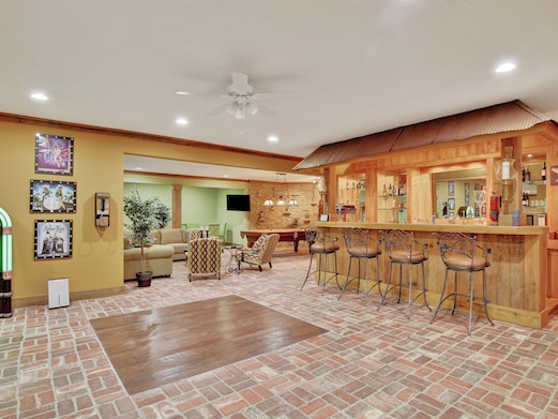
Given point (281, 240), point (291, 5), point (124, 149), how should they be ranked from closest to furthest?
point (291, 5) → point (124, 149) → point (281, 240)

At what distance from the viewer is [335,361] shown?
297 cm

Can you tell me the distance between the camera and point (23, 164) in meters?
4.72

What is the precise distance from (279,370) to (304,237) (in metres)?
8.41

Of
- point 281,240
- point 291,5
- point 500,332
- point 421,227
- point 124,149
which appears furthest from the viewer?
point 281,240

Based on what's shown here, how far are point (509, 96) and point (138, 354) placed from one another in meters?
5.10

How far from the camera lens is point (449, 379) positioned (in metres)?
2.65

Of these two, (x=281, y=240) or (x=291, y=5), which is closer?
(x=291, y=5)

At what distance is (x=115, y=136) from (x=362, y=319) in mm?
4962

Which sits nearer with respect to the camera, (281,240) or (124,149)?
(124,149)

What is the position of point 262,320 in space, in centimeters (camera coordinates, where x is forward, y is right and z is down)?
(416, -21, 146)

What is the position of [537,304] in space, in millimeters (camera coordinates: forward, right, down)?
(3855, 3077, 1139)

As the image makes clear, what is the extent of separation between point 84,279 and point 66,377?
288 cm

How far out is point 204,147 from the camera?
6.61m

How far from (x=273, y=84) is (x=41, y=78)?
8.13 ft

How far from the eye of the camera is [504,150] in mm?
4307

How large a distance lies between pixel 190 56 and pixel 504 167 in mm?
4050

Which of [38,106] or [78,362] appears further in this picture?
[38,106]

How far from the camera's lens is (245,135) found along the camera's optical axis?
6003mm

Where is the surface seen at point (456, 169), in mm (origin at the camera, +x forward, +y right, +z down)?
(6480, 3568, -795)

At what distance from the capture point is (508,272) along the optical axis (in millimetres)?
4108

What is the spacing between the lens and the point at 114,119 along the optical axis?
4.86 m

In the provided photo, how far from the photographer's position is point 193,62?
3.03 m
